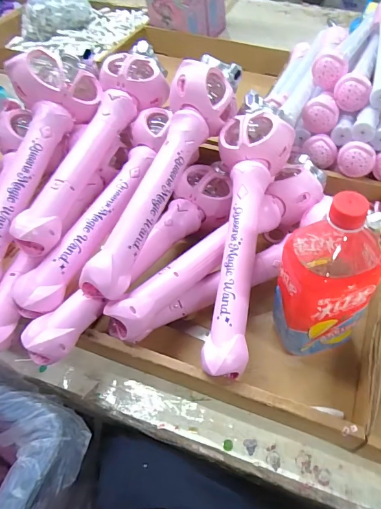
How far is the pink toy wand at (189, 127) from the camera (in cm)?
44.5
